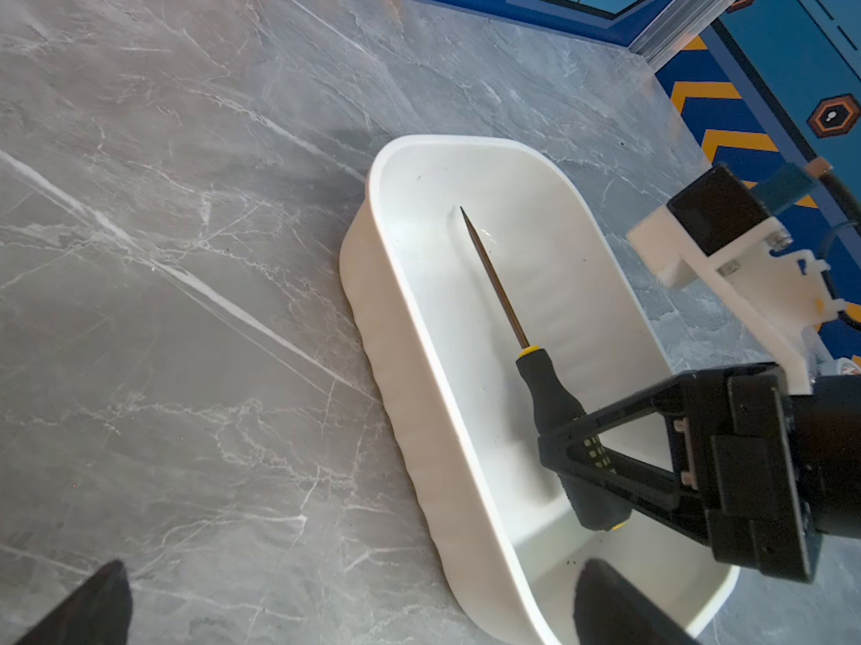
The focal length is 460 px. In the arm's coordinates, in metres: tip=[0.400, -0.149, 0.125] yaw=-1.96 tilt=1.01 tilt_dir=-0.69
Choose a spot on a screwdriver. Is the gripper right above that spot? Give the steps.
Screwdriver: pixel (603, 511)
Where the gripper would land: (239, 590)
Error right in the image ≈ 0.178 m
Error up in the image ≈ 0.031 m
Image right, in the arm's axes = (cos(yaw), sin(yaw)) = (cos(-1.96), sin(-1.96)) = (-0.379, -0.925)
Image up, in the arm's axes = (-sin(yaw), cos(yaw)) = (0.925, -0.379)
Move = error right × image right + error up × image up = 0.178 × (-0.379, -0.925) + 0.031 × (0.925, -0.379) = (-0.039, -0.176) m
New position = tip + move = (0.400, -0.149) + (-0.039, -0.176) = (0.361, -0.325) m
Distance to move = √((-0.039)² + (-0.176)²) = 0.180 m
Lined up (within 0.02 m)? 0.180 ≥ 0.02, so no
